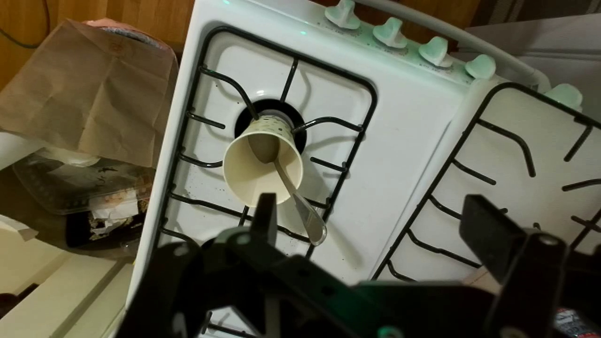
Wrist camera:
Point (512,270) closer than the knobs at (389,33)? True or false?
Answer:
True
